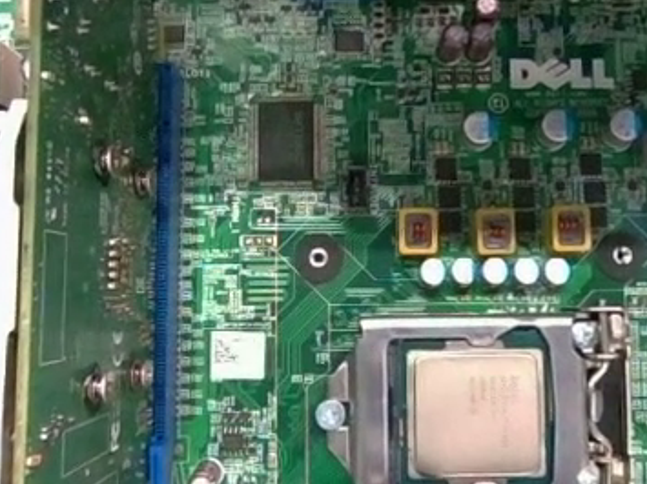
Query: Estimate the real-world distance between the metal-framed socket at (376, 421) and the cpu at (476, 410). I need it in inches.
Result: Roughly 0.9 inches.
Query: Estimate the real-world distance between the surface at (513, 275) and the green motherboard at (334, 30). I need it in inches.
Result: Roughly 3.0 inches.
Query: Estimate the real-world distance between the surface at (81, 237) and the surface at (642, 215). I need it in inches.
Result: Roughly 5.2 inches.
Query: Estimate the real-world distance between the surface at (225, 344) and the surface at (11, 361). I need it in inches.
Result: Roughly 2.9 inches.
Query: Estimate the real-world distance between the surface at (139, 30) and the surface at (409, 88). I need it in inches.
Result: Roughly 2.6 inches.
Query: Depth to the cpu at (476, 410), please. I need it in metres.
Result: Roughly 0.168 metres.
